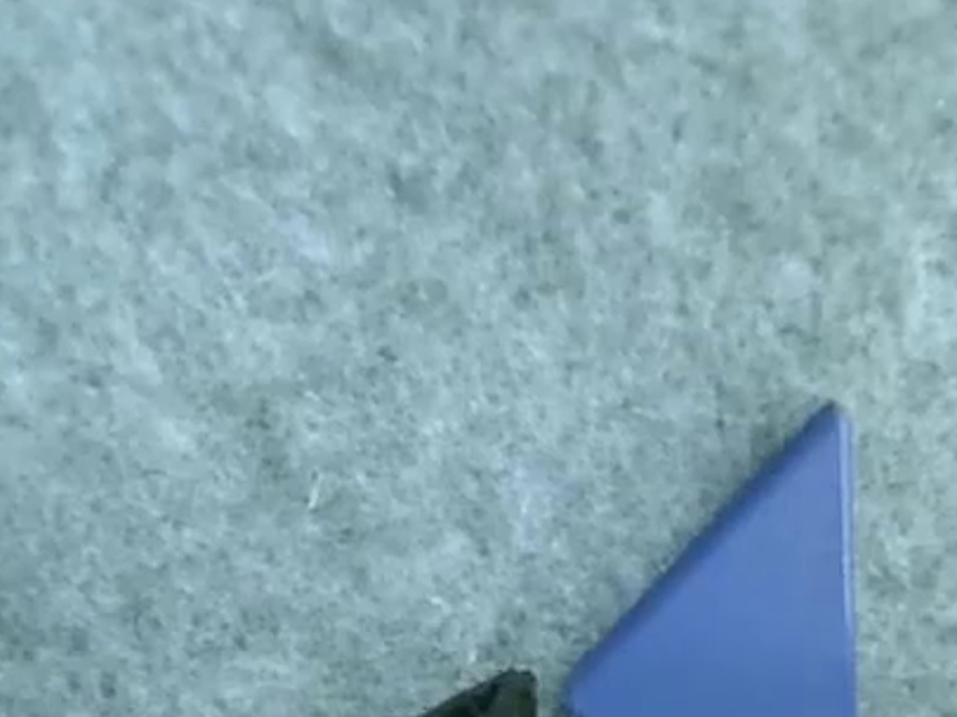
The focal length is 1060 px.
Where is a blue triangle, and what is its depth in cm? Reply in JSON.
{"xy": [755, 656], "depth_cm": 12.1}
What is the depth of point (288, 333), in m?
0.126
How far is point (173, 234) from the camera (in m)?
0.125
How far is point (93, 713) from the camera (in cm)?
13.7
